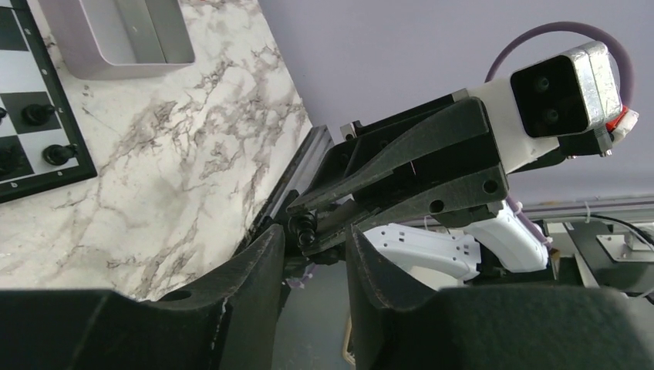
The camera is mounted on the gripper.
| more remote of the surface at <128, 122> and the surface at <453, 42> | the surface at <453, 42> |
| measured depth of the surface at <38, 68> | 27.2 cm |
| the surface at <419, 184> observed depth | 20.3 cm |
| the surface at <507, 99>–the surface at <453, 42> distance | 45.5 cm |
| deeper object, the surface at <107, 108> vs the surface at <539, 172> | the surface at <539, 172> |
